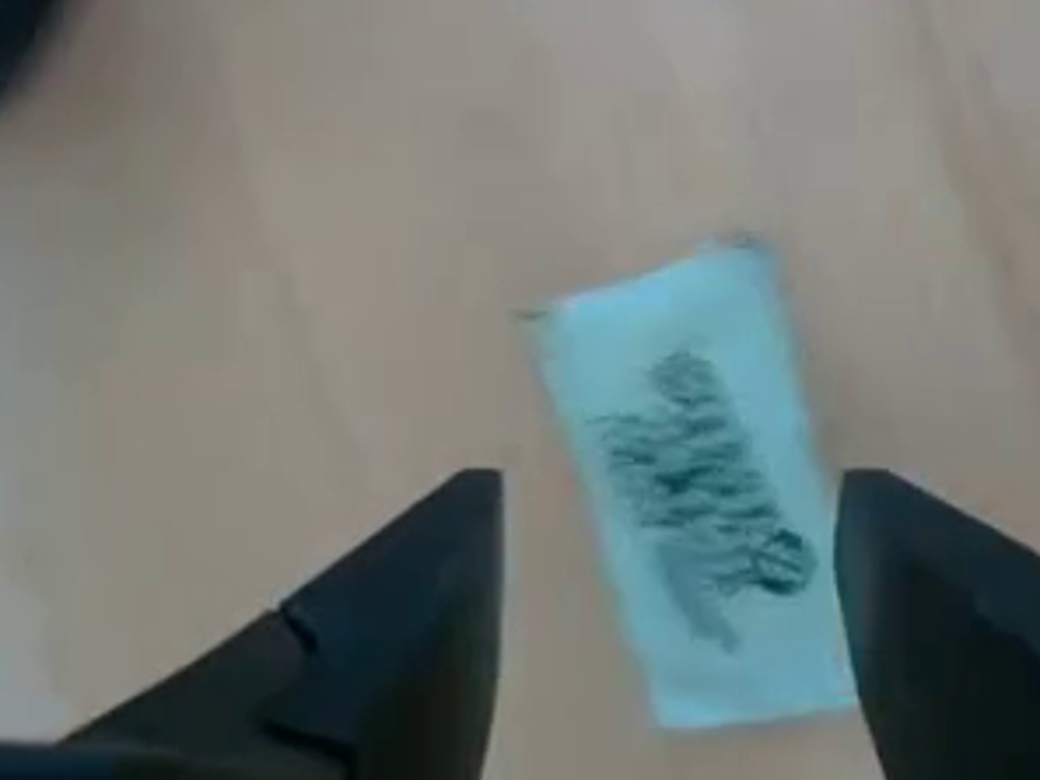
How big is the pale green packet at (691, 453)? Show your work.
Actual size ≈ 6.4 cm
Opposite edges: (648, 274), (757, 719)
Apparent size = sqrt((757 - 648)^2 + (719 - 274)^2) = 458 px
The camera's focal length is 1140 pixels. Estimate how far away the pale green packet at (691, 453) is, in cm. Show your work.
Distance from the camera = focal length * actual size / apparent size = 1140 * 6.4 / 458 = 15.9 cm
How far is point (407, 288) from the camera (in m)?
0.172
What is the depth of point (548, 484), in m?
0.166
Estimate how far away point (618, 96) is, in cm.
16.1
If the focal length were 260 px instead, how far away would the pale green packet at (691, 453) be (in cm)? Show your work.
Distance from the camera = focal length * actual size / apparent size = 260 * 6.4 / 458 = 3.6 cm
